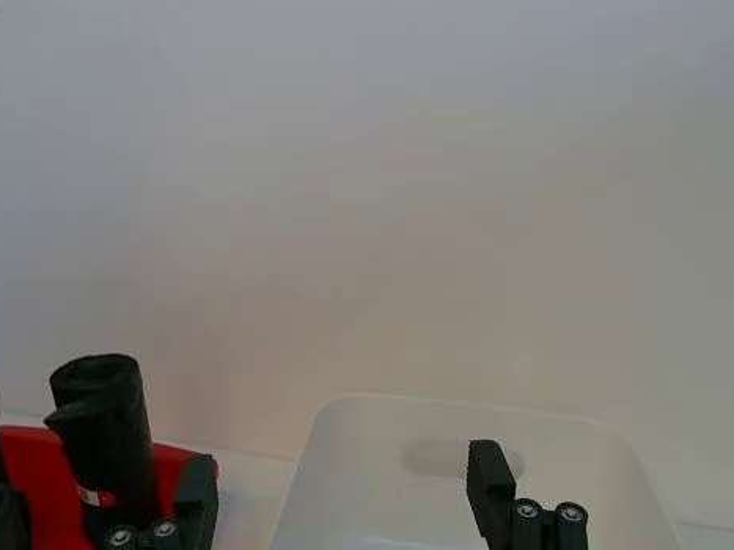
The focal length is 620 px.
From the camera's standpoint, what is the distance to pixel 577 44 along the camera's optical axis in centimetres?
36.3

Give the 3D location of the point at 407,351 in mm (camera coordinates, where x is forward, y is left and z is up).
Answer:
(463, -30, -57)

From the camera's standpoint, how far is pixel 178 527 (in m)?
0.143

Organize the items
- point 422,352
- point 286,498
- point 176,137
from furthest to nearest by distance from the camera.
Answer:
point 422,352, point 176,137, point 286,498

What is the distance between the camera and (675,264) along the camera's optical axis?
40.2 centimetres

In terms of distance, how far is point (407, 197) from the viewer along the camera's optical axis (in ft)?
1.366

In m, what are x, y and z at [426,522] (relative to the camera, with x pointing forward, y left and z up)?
(0.431, -0.041, -0.171)

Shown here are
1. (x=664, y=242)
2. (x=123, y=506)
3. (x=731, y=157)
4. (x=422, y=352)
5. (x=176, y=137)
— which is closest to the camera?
(x=123, y=506)

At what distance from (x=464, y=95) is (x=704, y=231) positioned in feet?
0.557

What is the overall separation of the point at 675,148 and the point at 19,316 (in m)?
0.513

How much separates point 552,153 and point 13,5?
0.376 meters

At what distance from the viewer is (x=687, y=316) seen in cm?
41.4

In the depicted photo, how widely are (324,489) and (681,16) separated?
13.70 inches

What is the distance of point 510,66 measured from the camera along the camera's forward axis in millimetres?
374

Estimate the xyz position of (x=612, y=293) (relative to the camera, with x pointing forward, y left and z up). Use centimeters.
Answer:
(41.7, -16.1, -1.2)

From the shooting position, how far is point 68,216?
1.533 ft

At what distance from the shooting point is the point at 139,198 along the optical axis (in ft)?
1.482

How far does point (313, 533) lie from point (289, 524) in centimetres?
6.5

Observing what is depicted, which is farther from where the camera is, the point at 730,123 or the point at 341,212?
the point at 341,212

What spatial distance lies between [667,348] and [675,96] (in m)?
0.165

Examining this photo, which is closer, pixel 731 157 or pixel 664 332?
pixel 731 157

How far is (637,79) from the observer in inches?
14.36

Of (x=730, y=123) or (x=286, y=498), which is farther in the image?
(x=730, y=123)
